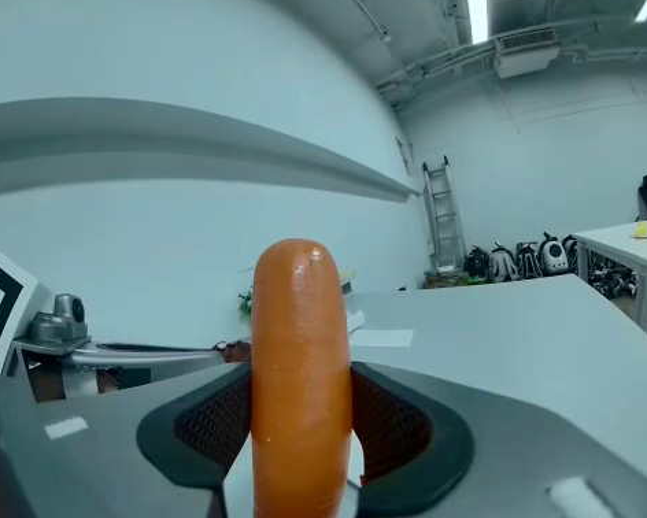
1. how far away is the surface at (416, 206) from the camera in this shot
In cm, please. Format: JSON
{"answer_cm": 284.6}
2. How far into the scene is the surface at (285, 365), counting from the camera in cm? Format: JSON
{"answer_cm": 8.6}
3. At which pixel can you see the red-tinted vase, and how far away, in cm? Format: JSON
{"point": null, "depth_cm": null}
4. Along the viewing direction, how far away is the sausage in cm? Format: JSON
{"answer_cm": 7.9}
